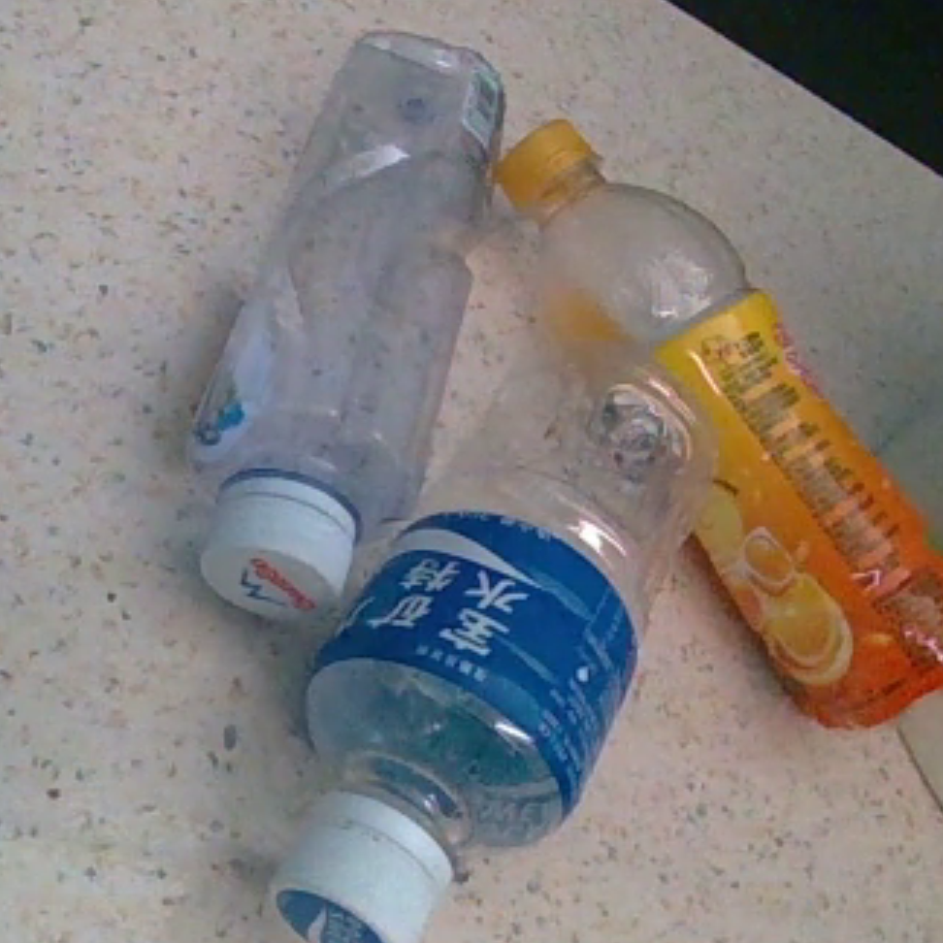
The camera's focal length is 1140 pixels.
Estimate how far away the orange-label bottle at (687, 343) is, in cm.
33.3
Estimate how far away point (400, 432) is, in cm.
26.8
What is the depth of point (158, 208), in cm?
31.6
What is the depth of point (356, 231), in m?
0.288
